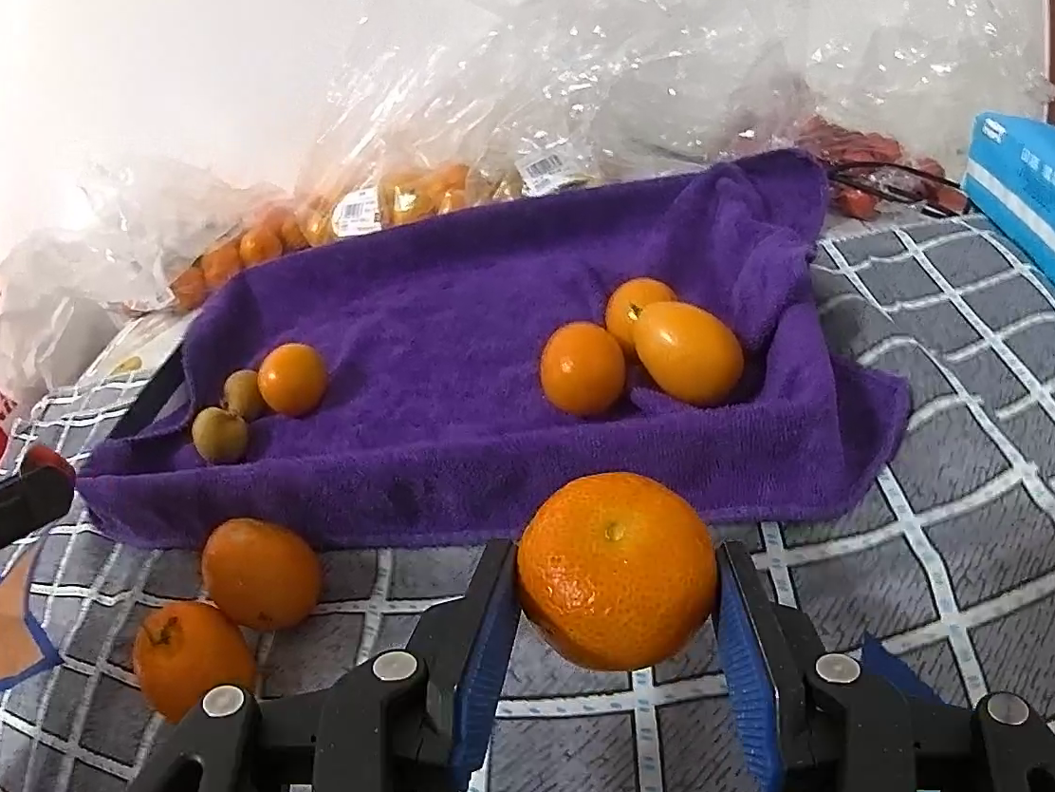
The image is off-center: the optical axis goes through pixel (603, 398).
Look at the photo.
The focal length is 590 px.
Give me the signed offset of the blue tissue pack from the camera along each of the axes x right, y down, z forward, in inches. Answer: (8.3, -4.7, 8.7)
